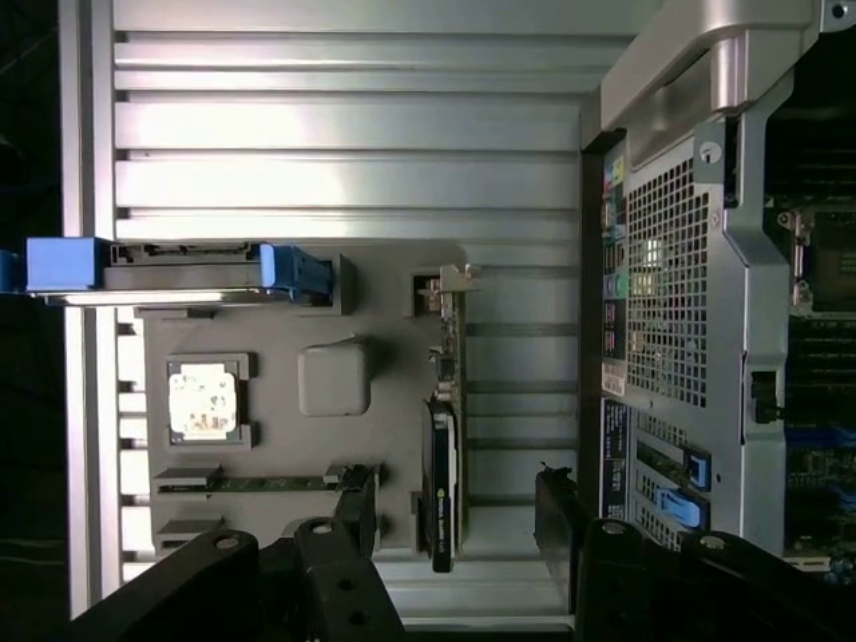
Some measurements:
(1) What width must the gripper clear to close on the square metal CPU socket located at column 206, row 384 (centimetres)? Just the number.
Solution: 5.0
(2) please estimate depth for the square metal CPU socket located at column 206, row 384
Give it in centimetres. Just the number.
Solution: 34.1
